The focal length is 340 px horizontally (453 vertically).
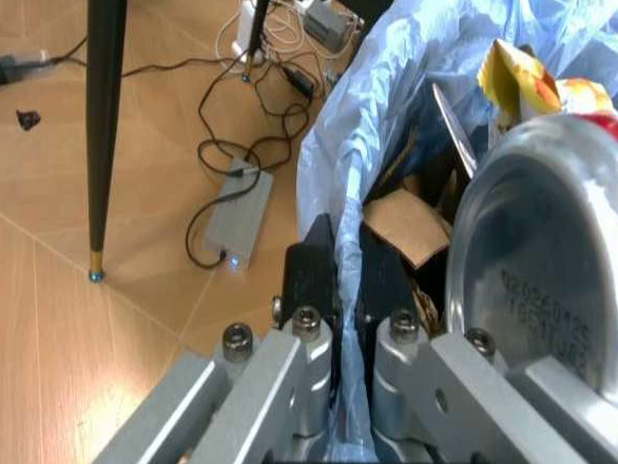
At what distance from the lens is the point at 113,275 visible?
0.840 meters

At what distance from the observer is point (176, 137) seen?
42.57 inches

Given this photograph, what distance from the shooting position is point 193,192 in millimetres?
1016

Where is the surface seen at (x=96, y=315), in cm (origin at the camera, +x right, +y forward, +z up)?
(-49.4, 78.8, -14.6)

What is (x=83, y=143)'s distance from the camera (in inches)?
37.73

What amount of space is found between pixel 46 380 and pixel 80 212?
0.324m

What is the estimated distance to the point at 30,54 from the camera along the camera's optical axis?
3.376 feet

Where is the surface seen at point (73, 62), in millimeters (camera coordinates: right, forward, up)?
(-743, 1072, 400)

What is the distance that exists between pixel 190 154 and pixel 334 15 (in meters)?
0.929

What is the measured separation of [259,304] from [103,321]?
0.374 metres

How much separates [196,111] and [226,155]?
16.9 centimetres

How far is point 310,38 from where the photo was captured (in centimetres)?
155.3

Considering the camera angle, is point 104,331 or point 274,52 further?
point 274,52

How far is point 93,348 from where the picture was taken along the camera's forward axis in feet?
2.485

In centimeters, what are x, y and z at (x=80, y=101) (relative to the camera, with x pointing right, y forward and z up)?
(-68.3, 101.6, 29.2)

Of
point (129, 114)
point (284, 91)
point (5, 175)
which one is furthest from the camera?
point (284, 91)

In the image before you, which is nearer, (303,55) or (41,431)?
(41,431)

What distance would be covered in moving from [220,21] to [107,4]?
3.490ft

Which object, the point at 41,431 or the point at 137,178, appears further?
the point at 137,178

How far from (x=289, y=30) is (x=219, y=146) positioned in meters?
0.649

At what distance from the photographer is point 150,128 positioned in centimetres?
106.1

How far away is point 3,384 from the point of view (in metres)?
0.676

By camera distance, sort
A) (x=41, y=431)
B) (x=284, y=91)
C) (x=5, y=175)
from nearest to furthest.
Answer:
(x=41, y=431) < (x=5, y=175) < (x=284, y=91)
